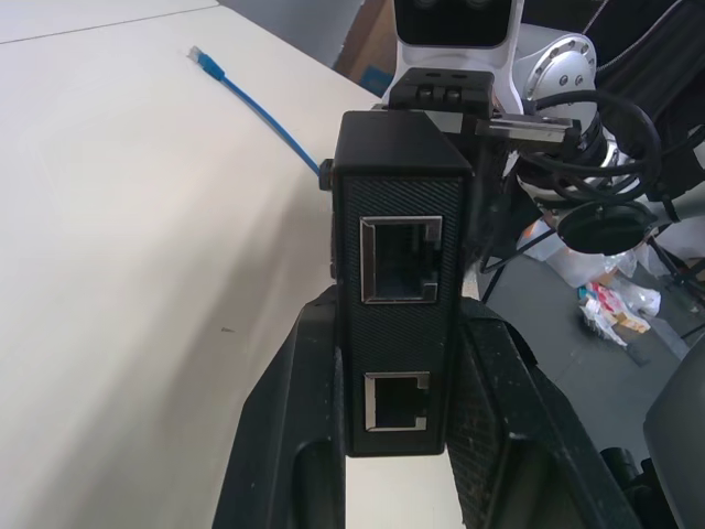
> does the camera sit more than 0.1 meters from pixel (420, 184)
Format: JSON
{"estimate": false}
> How much more distant from the viewpoint is pixel (77, 328) than pixel (333, 300)? I need it in metres. Format: JSON
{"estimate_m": 0.093}
> Now determine: the box at pixel (402, 165) or pixel (305, 144), which is farther from the camera? Format: JSON
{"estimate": "pixel (305, 144)"}
> Depth reading at pixel (122, 272)? I need it in metres. Format: JSON
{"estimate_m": 0.210}
